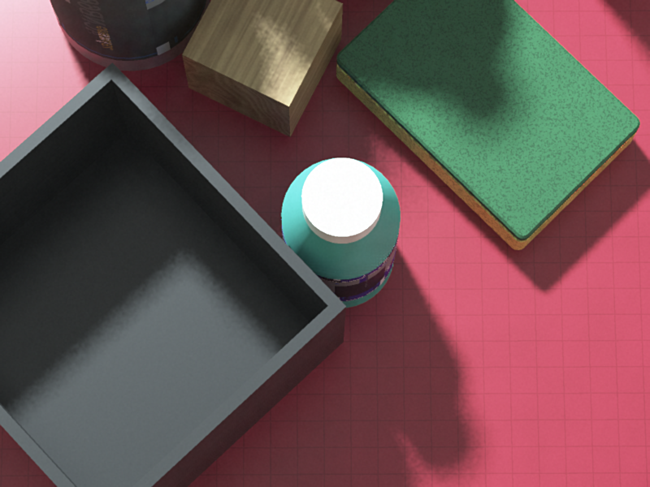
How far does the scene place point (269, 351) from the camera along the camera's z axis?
0.922 m

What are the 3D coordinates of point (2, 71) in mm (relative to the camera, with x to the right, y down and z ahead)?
(-137, -73, 949)

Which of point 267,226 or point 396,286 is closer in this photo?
point 267,226

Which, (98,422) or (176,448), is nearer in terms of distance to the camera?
(176,448)

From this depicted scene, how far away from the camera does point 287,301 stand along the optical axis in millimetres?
926

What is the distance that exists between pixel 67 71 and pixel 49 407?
5.71 inches

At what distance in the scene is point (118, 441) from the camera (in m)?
0.913

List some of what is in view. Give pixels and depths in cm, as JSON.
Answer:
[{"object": "bottle", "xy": [344, 226], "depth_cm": 82.9}, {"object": "block", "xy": [263, 56], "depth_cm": 90.1}]

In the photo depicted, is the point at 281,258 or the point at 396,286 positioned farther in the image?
the point at 396,286

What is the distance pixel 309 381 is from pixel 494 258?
9.3 centimetres

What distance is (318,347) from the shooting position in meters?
0.879

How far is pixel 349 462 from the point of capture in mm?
915

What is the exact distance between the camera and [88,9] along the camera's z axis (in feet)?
2.860

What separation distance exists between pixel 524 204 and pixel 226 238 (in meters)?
0.125

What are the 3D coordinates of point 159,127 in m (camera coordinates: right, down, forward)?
(-0.064, -0.045, 0.860)

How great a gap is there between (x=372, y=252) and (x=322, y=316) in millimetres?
32

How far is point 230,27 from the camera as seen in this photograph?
0.903 m

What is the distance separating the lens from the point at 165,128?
33.87 inches
